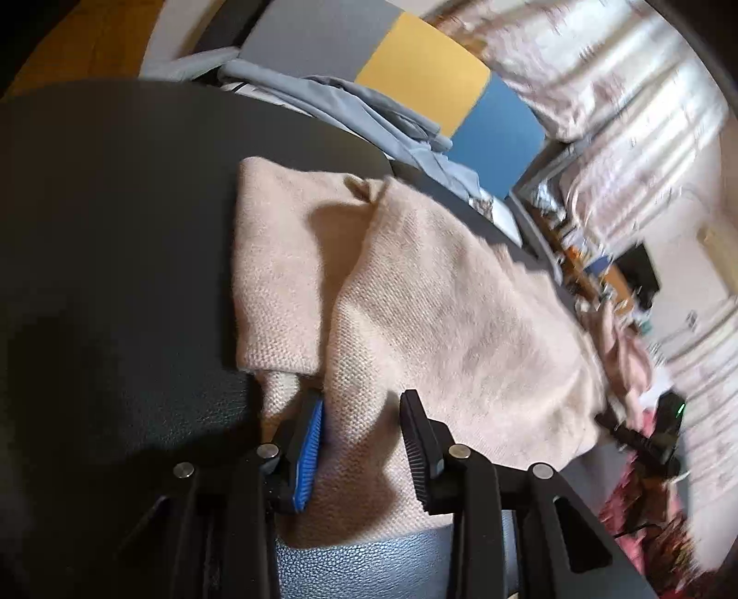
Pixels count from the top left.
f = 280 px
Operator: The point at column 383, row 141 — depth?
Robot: 0.606 metres
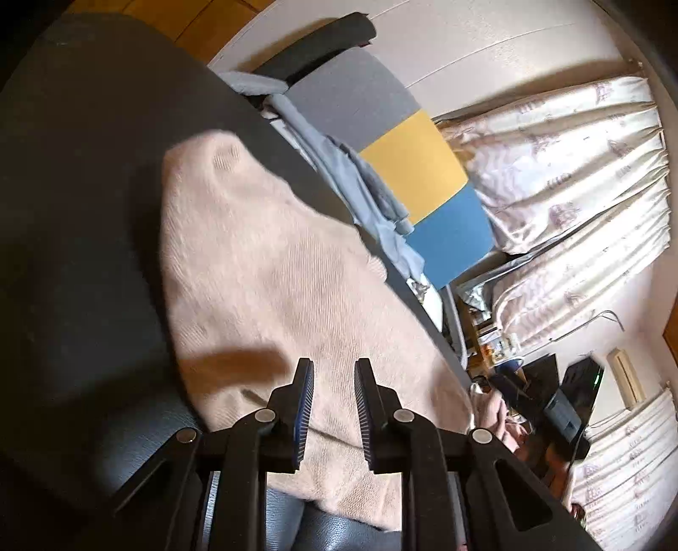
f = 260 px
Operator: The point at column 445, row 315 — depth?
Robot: 1.144 metres
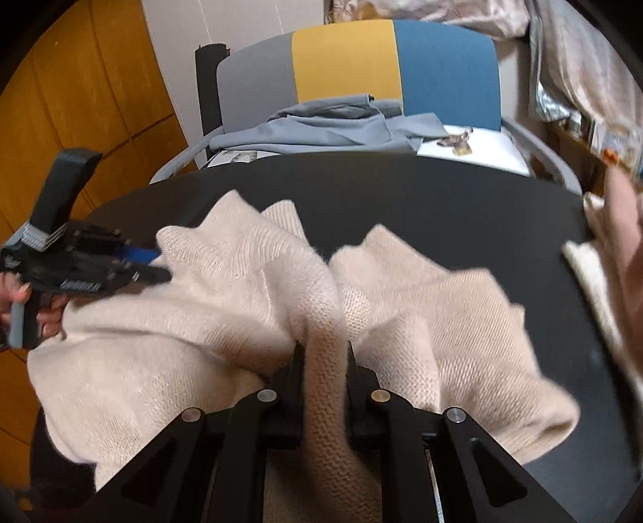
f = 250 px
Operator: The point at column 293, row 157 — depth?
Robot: 0.406 metres
